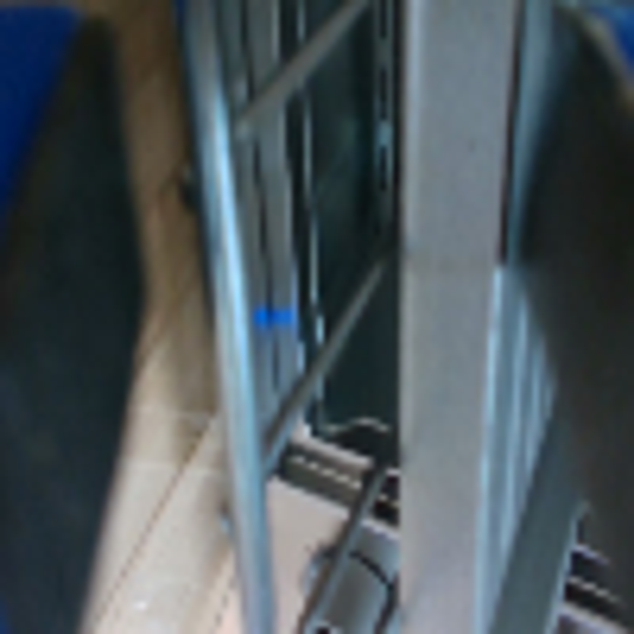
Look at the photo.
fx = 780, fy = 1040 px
> Estimate depth: the spot at pixel <523, 554>.
A) 19.8 centimetres
B) 10.3 centimetres
A) 19.8 centimetres
> How much distance separates the camera from the spot at pixel <123, 573>?
A) 72.7 centimetres
B) 21.2 centimetres
C) 39.3 centimetres
D) 11.5 centimetres
B) 21.2 centimetres
> Looking at this photo, what's the depth of the spot at pixel <307, 542>?
A) 15.3 centimetres
B) 25.4 centimetres
C) 69.9 centimetres
D) 42.1 centimetres
B) 25.4 centimetres
> Tell me the distance between the spot at pixel <168, 611> and the spot at pixel <168, 282>.
A) 14.5 centimetres
B) 8.1 centimetres
B) 8.1 centimetres
> Estimate the distance from the camera to the spot at pixel <187, 313>.
A) 22.3 centimetres
B) 10.9 centimetres
A) 22.3 centimetres
> Does the spot at pixel <168, 611> or the spot at pixel <148, 383> sit farther from the camera?
A) the spot at pixel <168, 611>
B) the spot at pixel <148, 383>
A) the spot at pixel <168, 611>
